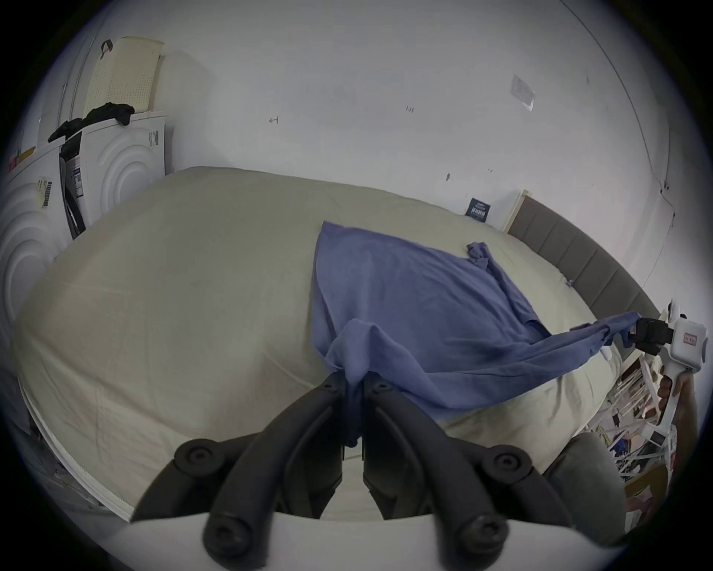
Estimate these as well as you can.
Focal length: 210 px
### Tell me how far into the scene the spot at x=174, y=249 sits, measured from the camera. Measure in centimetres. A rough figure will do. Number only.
30

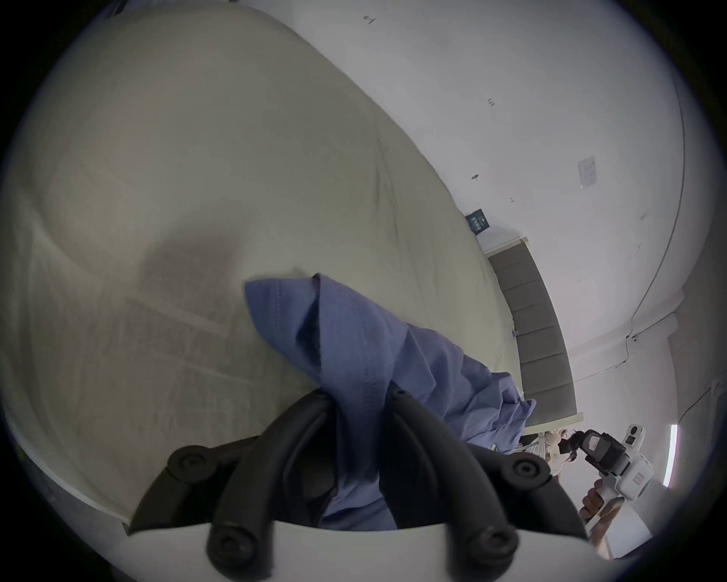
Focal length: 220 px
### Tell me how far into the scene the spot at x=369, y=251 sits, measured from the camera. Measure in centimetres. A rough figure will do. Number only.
20

